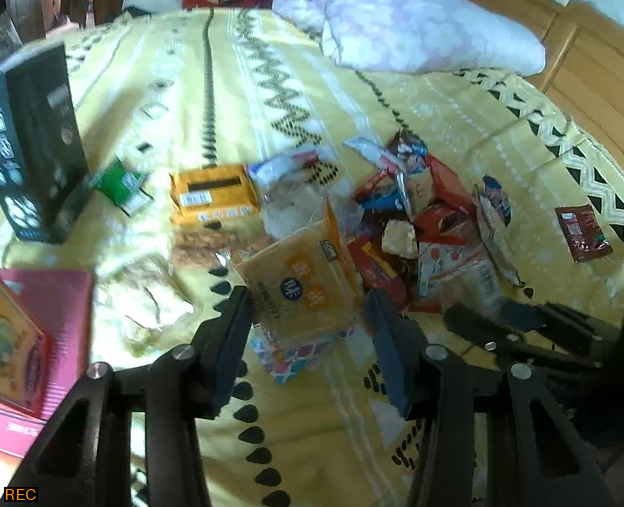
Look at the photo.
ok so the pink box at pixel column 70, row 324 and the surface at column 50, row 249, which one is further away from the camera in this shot surface at column 50, row 249
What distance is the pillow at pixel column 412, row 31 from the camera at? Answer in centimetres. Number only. 57.6
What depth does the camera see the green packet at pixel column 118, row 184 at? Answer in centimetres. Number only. 27.0
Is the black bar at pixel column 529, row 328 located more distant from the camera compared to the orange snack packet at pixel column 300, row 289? Yes
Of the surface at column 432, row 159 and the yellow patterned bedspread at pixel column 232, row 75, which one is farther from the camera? yellow patterned bedspread at pixel column 232, row 75
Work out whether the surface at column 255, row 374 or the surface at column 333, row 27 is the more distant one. surface at column 333, row 27
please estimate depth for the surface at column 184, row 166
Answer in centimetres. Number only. 32.6
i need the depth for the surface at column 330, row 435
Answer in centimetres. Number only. 19.0
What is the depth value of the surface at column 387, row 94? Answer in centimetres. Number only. 54.1
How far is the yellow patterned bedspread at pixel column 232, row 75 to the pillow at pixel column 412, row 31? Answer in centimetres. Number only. 47.7
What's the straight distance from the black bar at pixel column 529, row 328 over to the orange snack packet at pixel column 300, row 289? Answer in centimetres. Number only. 17.7
